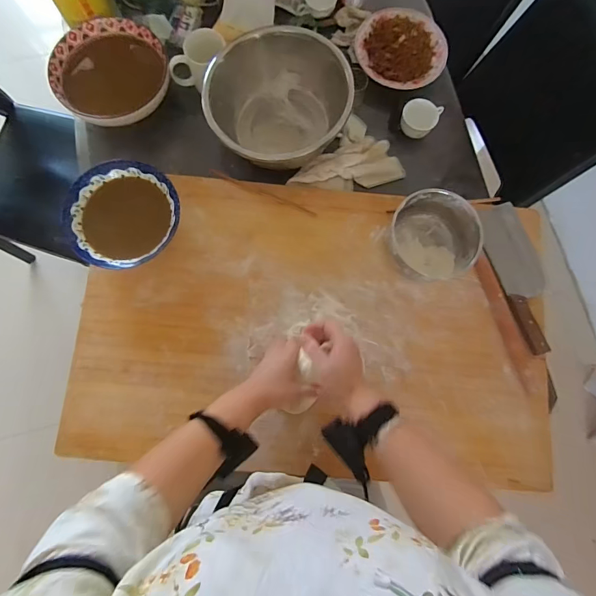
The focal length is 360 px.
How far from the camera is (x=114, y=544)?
0.336 m

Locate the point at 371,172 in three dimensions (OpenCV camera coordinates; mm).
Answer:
(147, -250, 723)

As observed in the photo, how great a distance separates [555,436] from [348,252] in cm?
126.5

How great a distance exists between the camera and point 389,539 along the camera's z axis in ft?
1.014

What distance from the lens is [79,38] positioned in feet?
2.362

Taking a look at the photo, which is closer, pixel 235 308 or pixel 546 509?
pixel 235 308

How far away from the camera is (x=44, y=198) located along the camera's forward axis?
3.961 ft

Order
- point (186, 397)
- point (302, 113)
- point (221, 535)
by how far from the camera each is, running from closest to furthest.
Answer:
point (221, 535) → point (186, 397) → point (302, 113)

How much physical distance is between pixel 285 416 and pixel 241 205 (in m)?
0.397

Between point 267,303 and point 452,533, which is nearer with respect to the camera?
point 452,533

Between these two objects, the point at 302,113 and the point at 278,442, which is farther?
the point at 302,113

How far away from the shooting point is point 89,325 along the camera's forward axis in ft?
2.076

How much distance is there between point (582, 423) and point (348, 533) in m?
1.384

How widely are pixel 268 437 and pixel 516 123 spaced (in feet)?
2.915

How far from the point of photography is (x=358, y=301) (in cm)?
68.1

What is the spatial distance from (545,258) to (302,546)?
1361mm

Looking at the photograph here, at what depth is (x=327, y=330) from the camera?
0.515m

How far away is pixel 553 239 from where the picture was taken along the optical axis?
49.73 inches

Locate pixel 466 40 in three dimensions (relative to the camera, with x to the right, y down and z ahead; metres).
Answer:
(0.414, -0.633, 0.892)

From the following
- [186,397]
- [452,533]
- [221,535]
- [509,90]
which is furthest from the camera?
[509,90]

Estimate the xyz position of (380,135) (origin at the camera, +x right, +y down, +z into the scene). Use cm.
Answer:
(17.6, -34.9, 77.6)

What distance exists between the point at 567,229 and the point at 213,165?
124.2 cm

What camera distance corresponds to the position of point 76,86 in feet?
2.750
